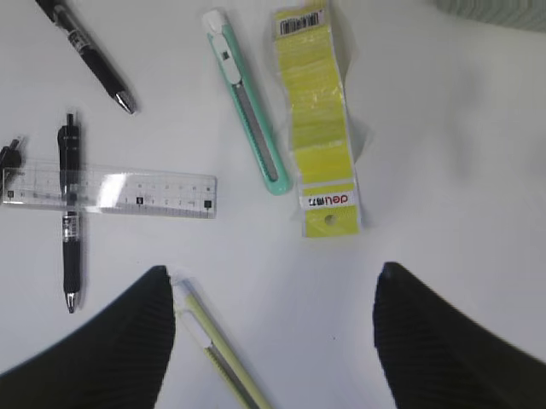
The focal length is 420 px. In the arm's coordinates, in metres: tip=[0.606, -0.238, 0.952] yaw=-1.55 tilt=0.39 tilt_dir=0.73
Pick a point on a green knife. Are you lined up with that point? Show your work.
Green knife: pixel (248, 110)
Going straight down, the gripper lands at: (328, 196)
Offset right in the image ≈ -0.053 m
Offset up in the image ≈ 0.056 m
Image right, in the arm's axes = (cos(yaw), sin(yaw)) = (cos(-1.55), sin(-1.55)) = (0.021, -1.000)
Image up, in the arm's axes = (-sin(yaw), cos(yaw)) = (1.000, 0.021)
Move = offset right × image right + offset up × image up = -0.053 × (0.021, -1.000) + 0.056 × (1.000, 0.021) = (0.055, 0.054) m
Goal = tip + move = (0.606, -0.238) + (0.055, 0.054) = (0.661, -0.184) m
Length of the move = √(0.055² + 0.054²) = 0.077 m
Lined up (within 0.02 m)? 0.077 ≥ 0.02, so no
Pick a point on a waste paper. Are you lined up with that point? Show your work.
Waste paper: pixel (317, 119)
Going straight down, the gripper lands at: (328, 196)
Offset right in the image ≈ -0.007 m
Offset up in the image ≈ 0.049 m
Image right, in the arm's axes = (cos(yaw), sin(yaw)) = (cos(-1.55), sin(-1.55)) = (0.021, -1.000)
Image up, in the arm's axes = (-sin(yaw), cos(yaw)) = (1.000, 0.021)
Move = offset right × image right + offset up × image up = -0.007 × (0.021, -1.000) + 0.049 × (1.000, 0.021) = (0.049, 0.008) m
Goal = tip + move = (0.606, -0.238) + (0.049, 0.008) = (0.655, -0.230) m
Length of the move = √(0.049² + 0.008²) = 0.050 m
Lined up (within 0.02 m)? 0.050 ≥ 0.02, so no
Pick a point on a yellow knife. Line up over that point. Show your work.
Yellow knife: pixel (218, 349)
Going straight down, the gripper lands at: (328, 196)
Offset right in the image ≈ -0.071 m
Offset up in the image ≈ -0.107 m
Image right, in the arm's axes = (cos(yaw), sin(yaw)) = (cos(-1.55), sin(-1.55)) = (0.021, -1.000)
Image up, in the arm's axes = (-sin(yaw), cos(yaw)) = (1.000, 0.021)
Move = offset right × image right + offset up × image up = -0.071 × (0.021, -1.000) + (-0.107) × (1.000, 0.021) = (-0.108, 0.069) m
Goal = tip + move = (0.606, -0.238) + (-0.108, 0.069) = (0.498, -0.169) m
Length of the move = √((-0.108)² + 0.069²) = 0.128 m
Lined up before moving (within 0.02 m)? 0.128 ≥ 0.02, so no
